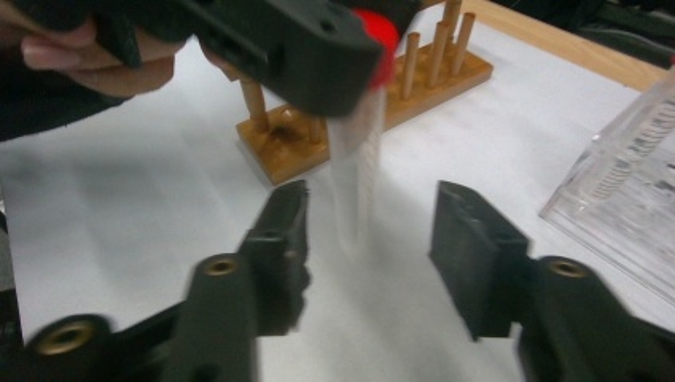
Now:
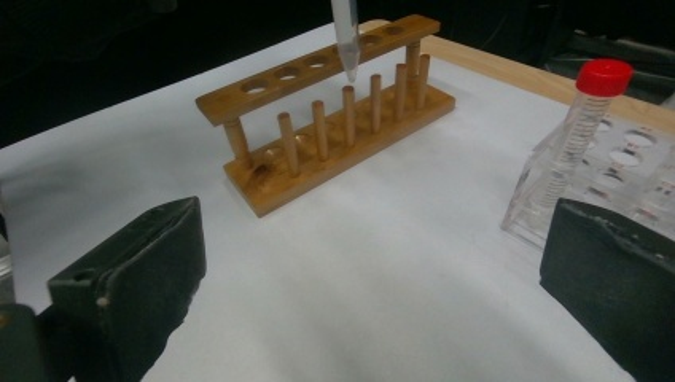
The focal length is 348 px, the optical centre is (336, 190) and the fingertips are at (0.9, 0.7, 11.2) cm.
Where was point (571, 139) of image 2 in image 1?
[650, 125]
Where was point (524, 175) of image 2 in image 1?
[580, 161]
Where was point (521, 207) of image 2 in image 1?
[566, 195]
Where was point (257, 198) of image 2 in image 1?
[273, 164]
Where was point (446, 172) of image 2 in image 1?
[480, 149]
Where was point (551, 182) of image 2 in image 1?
[611, 171]
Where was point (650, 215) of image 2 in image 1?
out of view
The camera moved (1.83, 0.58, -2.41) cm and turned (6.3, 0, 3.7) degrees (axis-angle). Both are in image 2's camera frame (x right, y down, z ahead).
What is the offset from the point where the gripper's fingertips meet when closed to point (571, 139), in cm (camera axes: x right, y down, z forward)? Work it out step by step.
In image 1: (650, 125)
Lens distortion: small
With the camera's turn undone = (650, 125) rotated by (-6.3, 0, -3.7) degrees = (641, 144)
Shift in x = 641 − 571 = 70 px
Pixels from centre = 641 − 336 = 305 px
Depth = (focal length × move right − pixels from centre × move ahead) ÷ shift = (348 × 1.83 − 305 × (-2.41)) ÷ 70 = (636.84 − (-735.05)) ÷ 70 = 1371.89 ÷ 70 = 19.6 cm
Right of the camera ≈ 13.4 cm
Down from the camera ≈ -2.9 cm
From the fingertips = (right, down, depth) − fingertips = (13.4, -2.9, 19.6) − (0.9, 0.7, 11.2) = (12.5, -3.6, 8.4) cm
Would closing now pinch that exact spot? no
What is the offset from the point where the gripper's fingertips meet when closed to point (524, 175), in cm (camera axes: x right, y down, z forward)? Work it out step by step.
In image 1: (580, 161)
Lens distortion: small
With the camera's turn undone = (580, 161) rotated by (-6.3, 0, -3.7) degrees = (578, 184)
Shift in x = 578 − 524 = 54 px
Pixels from centre = 578 − 336 = 242 px
Depth = (focal length × move right − pixels from centre × move ahead) ÷ shift = (348 × 1.83 − 242 × (-2.41)) ÷ 54 = (636.84 − (-583.22)) ÷ 54 = 1220.06 ÷ 54 = 22.6 cm
Right of the camera = (x − centre x) × depth ÷ focal length = (524 − 336) × 22.6 ÷ 348 = 12.2 cm
Down from the camera = (y − centre y) × depth ÷ focal length = (175 − 190) × 22.6 ÷ 348 = -1.0 cm
From the fingertips = (right, down, depth) − fingertips = (12.2, -1.0, 22.6) − (0.9, 0.7, 11.2) = (11.3, -1.7, 11.4) cm
Would closing now pinch that exact spot? no
